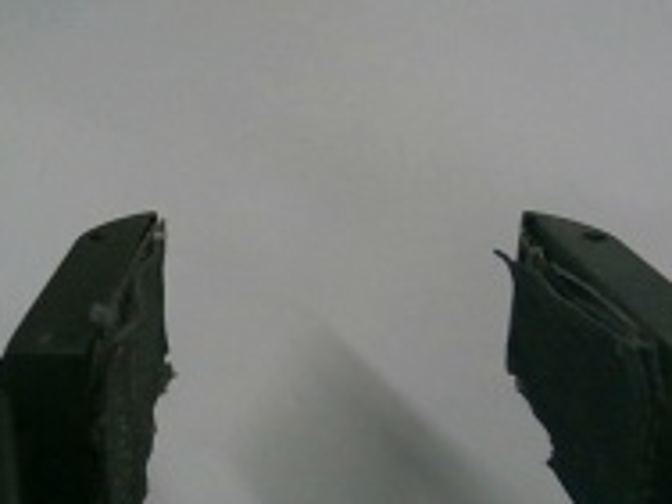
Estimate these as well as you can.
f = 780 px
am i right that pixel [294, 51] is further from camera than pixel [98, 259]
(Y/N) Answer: Y.
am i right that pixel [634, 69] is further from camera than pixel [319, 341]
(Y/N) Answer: Y.
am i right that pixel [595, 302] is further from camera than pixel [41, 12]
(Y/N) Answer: N.
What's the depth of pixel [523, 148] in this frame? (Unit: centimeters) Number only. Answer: 17.6
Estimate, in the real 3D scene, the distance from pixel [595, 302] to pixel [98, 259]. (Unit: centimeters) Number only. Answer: 5.3
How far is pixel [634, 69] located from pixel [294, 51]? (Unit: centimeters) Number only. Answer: 8.4
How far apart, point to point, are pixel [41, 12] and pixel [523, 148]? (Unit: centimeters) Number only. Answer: 13.1
